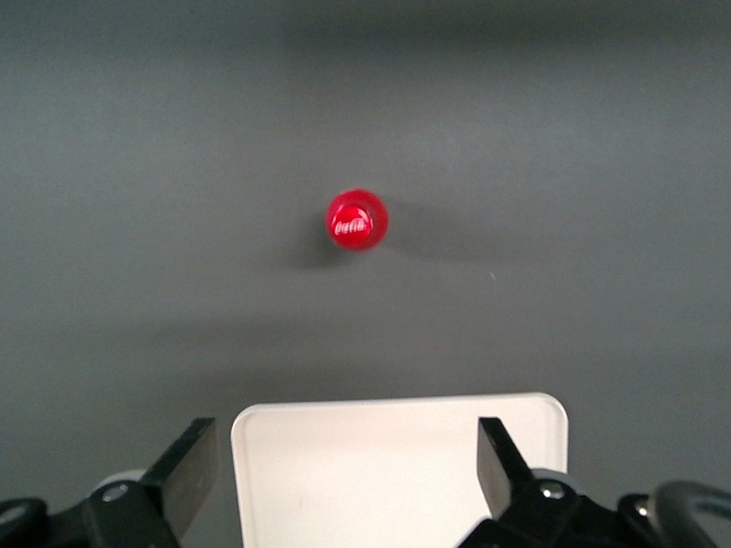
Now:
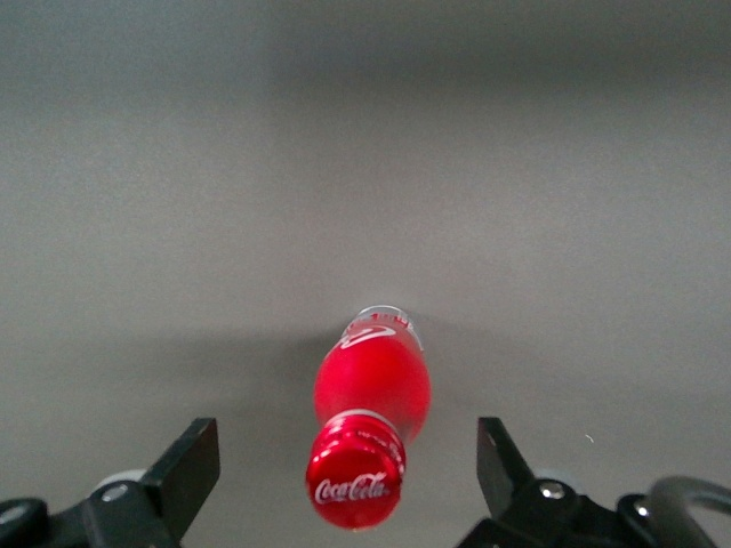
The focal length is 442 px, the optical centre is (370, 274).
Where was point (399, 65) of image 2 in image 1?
[367, 34]
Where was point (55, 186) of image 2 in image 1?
[137, 114]
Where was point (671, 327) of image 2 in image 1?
[536, 205]
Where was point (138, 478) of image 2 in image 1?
on the gripper
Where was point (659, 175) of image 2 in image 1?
[530, 108]
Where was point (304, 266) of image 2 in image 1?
[307, 167]
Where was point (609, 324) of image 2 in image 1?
[498, 204]
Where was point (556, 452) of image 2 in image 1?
[466, 285]
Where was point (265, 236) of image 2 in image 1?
[281, 148]
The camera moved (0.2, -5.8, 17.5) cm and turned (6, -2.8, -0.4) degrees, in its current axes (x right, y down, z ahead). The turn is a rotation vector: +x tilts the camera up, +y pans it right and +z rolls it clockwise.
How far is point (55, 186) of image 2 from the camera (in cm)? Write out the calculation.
In image 1: (137, 114)
Lens distortion: small
Without the rotation = (137, 114) rotated by (-6, 2.8, 0.4) degrees = (172, 166)
Disparity in x = 172 - 55 = 117 px
Pixels from centre = 172 - 370 = -198 px
Depth = (focal length * move right - pixels from centre * move ahead) / disparity = (442 * 0.2 - (-198) * 17.5) / 117 = (88.4 - (-3465)) / 117 = 3553.4 / 117 = 30.4 cm
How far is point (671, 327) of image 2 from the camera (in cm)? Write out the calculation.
In image 1: (536, 205)
Lens distortion: small
Without the rotation = (536, 205) rotated by (-6, 2.8, 0.4) degrees = (560, 252)
Disparity in x = 560 - 671 = -111 px
Pixels from centre = 560 - 370 = 190 px
Depth = (focal length * move right - pixels from centre * move ahead) / disparity = (442 * 0.2 - 190 * 17.5) / (-111) = (88.4 - 3325) / (-111) = -3236.6 / (-111) = 29.2 cm
